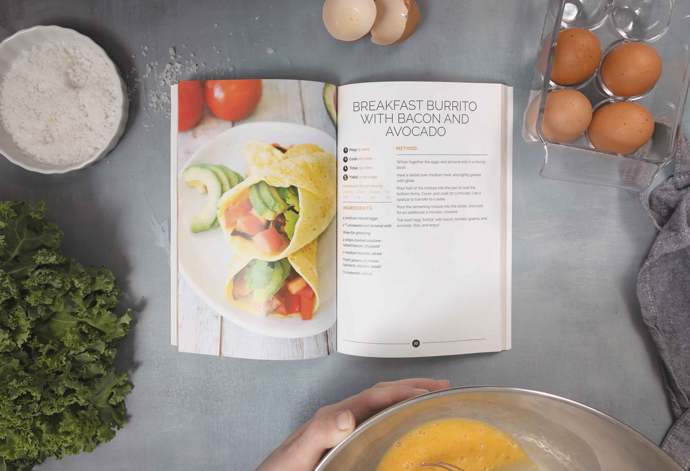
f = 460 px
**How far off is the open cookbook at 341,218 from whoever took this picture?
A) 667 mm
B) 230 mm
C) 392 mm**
C) 392 mm

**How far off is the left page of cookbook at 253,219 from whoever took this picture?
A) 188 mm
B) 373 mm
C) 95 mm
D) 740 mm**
B) 373 mm

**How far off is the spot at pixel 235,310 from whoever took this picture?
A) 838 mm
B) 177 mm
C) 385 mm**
C) 385 mm

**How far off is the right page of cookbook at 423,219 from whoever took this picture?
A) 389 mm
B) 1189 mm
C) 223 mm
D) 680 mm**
A) 389 mm

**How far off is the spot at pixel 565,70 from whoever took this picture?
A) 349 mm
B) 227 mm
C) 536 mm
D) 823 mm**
A) 349 mm

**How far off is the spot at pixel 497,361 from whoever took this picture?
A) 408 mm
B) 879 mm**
A) 408 mm

